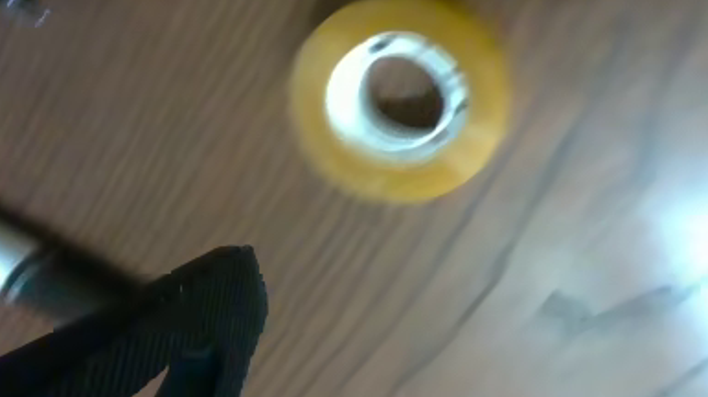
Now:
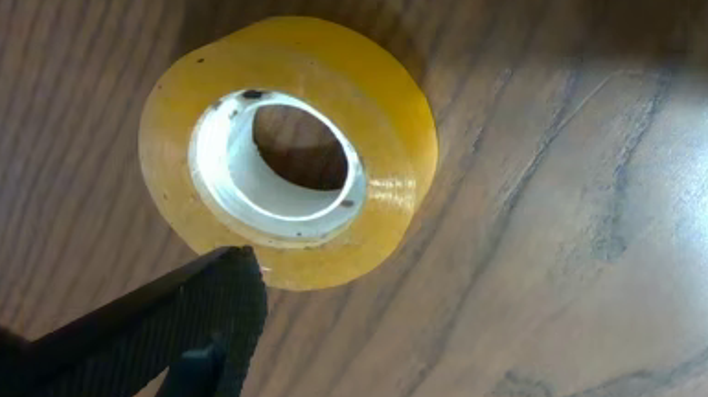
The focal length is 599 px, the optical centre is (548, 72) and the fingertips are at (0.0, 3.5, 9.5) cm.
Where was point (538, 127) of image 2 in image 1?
[586, 82]
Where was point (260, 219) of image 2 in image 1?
[372, 148]
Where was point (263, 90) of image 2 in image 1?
[386, 42]
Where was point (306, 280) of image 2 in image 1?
[405, 194]
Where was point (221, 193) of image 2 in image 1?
[345, 129]
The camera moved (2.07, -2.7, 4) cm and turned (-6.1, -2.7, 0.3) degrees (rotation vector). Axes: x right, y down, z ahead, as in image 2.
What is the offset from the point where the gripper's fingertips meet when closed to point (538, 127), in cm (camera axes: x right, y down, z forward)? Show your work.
Match in image 1: (586, 82)
Lens distortion: small
With the camera's turn undone = (586, 82) rotated by (6.1, 2.7, -0.3) degrees = (615, 18)
Shift in y = 18 - 127 = -109 px
Pixels from centre = 18 - 72 = -54 px
Depth = (focal length × move down - pixels from centre × move ahead) / shift = (599 × (-2.7) - (-54) × 4) / (-109) = (-1617.3 - (-216)) / (-109) = -1401.3 / (-109) = 12.9 cm
Right of the camera = (x - centre x) × depth / focal length = (538 - 548) × 12.9 / 599 = -0.2 cm
Down from the camera = (y - centre y) × depth / focal length = (127 - 72) × 12.9 / 599 = 1.2 cm
From the fingertips = (right, down, depth) - fingertips = (-0.2, 1.2, 12.9) - (0.0, 3.5, 9.5) = (-0.2, -2.3, 3.4) cm
If I closed now, would that point be between the fingertips? no
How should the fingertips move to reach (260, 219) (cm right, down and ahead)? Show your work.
Match in image 1: (372, 148)
Lens distortion: small
With the camera's turn undone = (372, 148) rotated by (6.1, 2.7, -0.3) degrees = (404, 84)
Shift in x = 404 - 260 = 144 px
Pixels from centre = 404 - 548 = -144 px
Depth = (focal length × move right - pixels from centre × move ahead) / shift = (599 × 2.07 - (-144) × 4) / 144 = (1239.93 - (-576)) / 144 = 1815.93 / 144 = 12.6 cm
Right of the camera = (x - centre x) × depth / focal length = (260 - 548) × 12.6 / 599 = -6.1 cm
Down from the camera = (y - centre y) × depth / focal length = (219 - 72) × 12.6 / 599 = 3.1 cm
From the fingertips = (right, down, depth) - fingertips = (-6.1, 3.1, 12.6) - (0.0, 3.5, 9.5) = (-6.1, -0.4, 3.1) cm
If I closed now, would that point be between the fingertips? no
